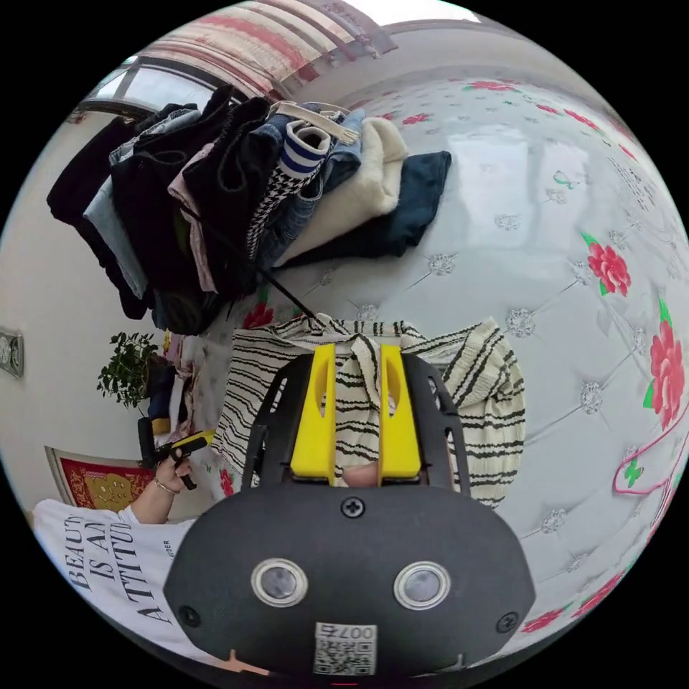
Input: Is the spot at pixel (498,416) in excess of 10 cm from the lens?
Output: Yes.
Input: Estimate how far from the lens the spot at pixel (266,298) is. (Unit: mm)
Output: 442 mm.
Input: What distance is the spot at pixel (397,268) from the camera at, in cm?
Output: 26.4 cm.
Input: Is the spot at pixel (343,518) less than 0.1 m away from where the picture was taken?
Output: Yes.
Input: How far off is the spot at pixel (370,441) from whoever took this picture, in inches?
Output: 8.7 in.
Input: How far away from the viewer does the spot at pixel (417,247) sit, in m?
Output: 0.253 m.
